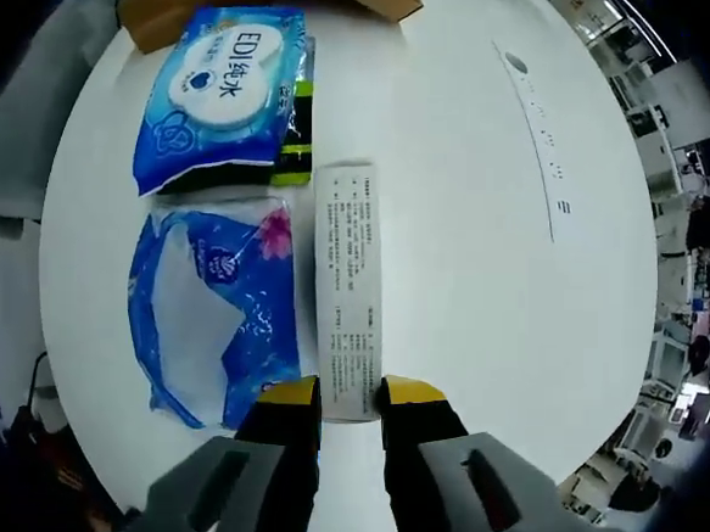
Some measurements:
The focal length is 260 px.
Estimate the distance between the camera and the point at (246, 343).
100 millimeters.
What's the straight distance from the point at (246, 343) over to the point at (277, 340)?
16 millimeters.
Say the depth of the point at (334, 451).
163 millimeters.
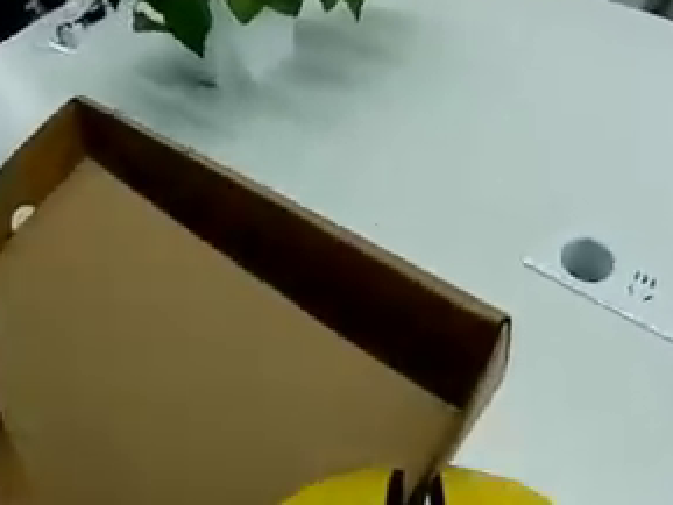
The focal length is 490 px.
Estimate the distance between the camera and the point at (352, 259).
162 millimeters.
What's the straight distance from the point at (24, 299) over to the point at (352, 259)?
204 millimeters.
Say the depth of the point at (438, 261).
348 millimeters.
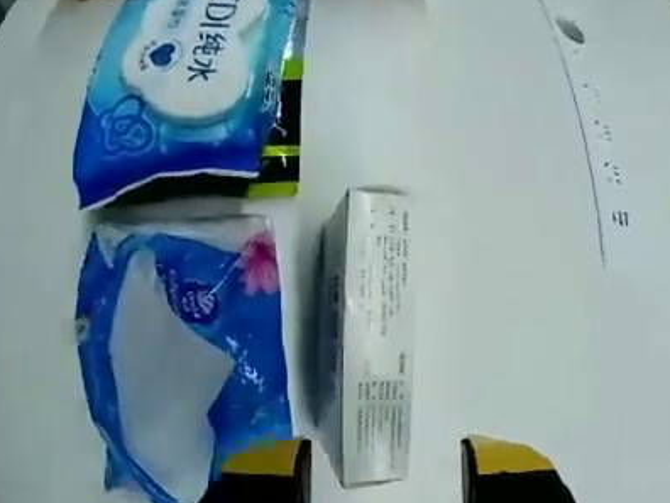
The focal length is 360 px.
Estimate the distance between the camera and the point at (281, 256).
189 millimeters.
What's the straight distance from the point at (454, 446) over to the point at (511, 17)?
356 millimeters.
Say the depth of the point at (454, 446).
186 millimeters.
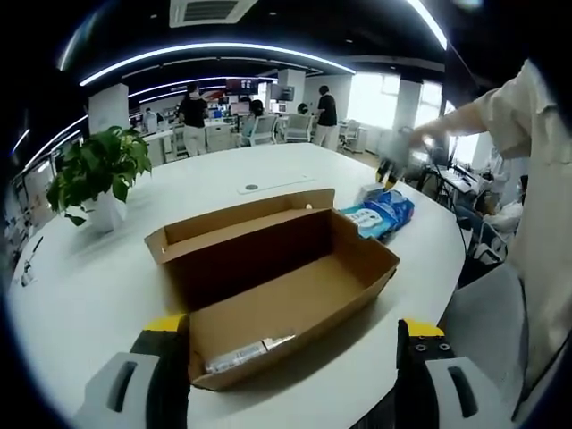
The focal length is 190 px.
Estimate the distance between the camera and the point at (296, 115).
2773 millimeters.
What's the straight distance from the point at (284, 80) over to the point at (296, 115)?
3076 millimeters.
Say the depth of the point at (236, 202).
498 millimeters.
